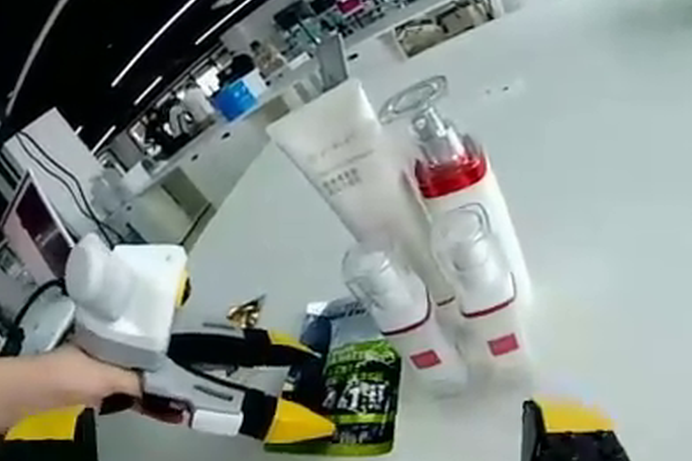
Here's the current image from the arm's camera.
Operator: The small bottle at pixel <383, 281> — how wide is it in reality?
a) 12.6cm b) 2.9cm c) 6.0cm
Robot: b
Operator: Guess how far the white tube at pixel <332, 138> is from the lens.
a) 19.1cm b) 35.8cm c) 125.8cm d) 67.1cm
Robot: a
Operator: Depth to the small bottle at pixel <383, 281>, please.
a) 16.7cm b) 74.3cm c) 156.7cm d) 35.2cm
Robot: a
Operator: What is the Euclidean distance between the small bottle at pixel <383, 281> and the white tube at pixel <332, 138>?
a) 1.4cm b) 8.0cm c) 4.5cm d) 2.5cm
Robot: b
